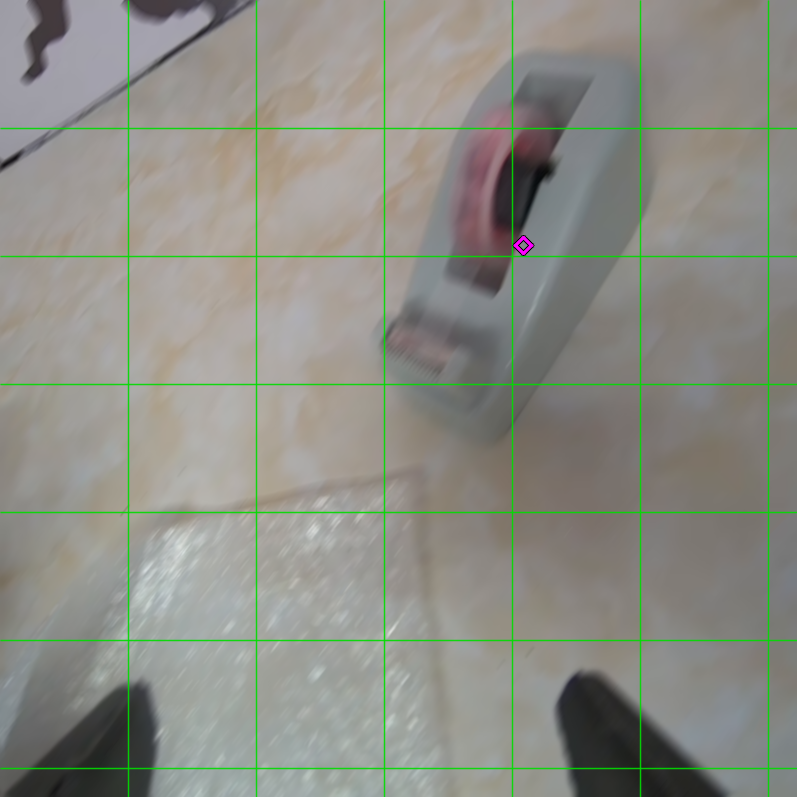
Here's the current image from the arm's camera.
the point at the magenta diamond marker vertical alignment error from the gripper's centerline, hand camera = up: 6.3 cm
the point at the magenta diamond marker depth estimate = 16.8 cm
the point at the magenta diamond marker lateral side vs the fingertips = right
